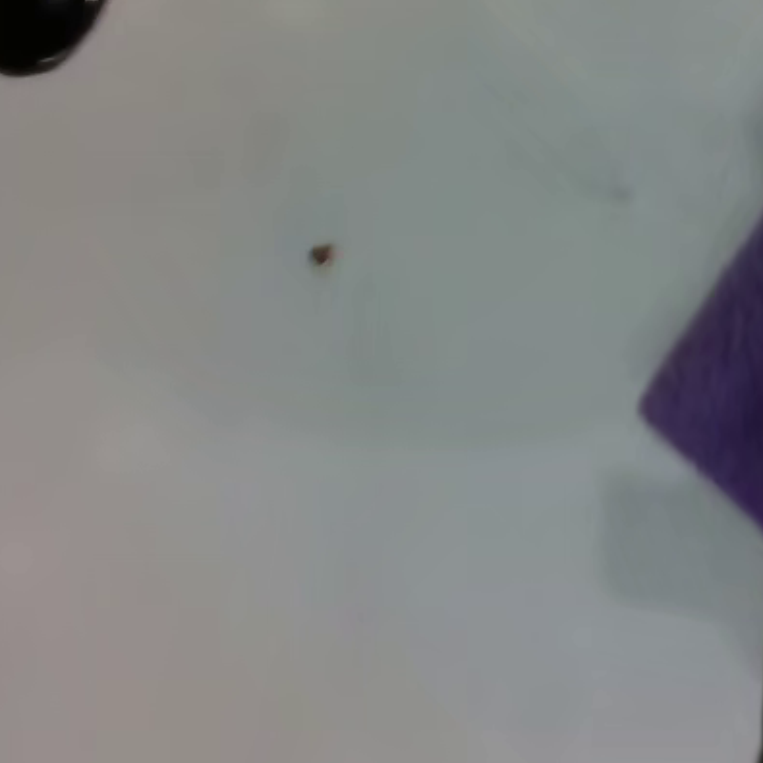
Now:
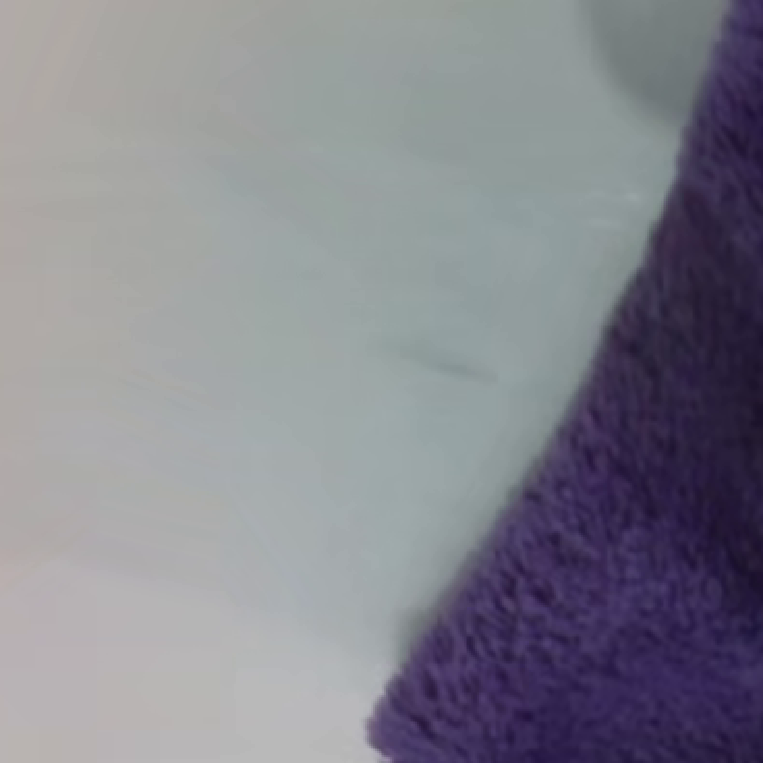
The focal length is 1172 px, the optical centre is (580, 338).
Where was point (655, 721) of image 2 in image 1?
[720, 435]
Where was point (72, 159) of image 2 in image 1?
[354, 103]
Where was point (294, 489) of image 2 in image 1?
[487, 302]
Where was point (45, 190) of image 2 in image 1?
[338, 123]
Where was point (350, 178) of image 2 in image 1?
[517, 102]
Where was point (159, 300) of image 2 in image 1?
[404, 186]
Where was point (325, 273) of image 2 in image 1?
[503, 162]
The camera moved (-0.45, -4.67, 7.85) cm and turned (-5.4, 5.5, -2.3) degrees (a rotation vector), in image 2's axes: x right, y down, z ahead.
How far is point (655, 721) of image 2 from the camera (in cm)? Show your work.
In image 1: (720, 435)
Lens distortion: small
Corrected for the turn = (720, 435) rotated by (5.4, -5.5, 2.3) degrees = (605, 327)
Shift in y = 327 - 721 = -394 px
Pixels from centre = 327 - 338 = -11 px
Depth = (focal length * move down - pixels from centre * move ahead) / shift = (1172 * (-4.67) - (-11) * 7.85) / (-394) = (-5473.24 - (-86.35)) / (-394) = -5386.89 / (-394) = 13.7 cm
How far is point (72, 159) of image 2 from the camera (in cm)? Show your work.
In image 1: (354, 103)
Lens distortion: small
Corrected for the turn = (354, 103) rotated by (5.4, -5.5, 2.3) degrees = (240, -33)
Shift in y = -33 - 159 = -192 px
Pixels from centre = -33 - 338 = -371 px
Depth = (focal length * move down - pixels from centre * move ahead) / shift = (1172 * (-4.67) - (-371) * 7.85) / (-192) = (-5473.24 - (-2912.35)) / (-192) = -2560.89 / (-192) = 13.3 cm
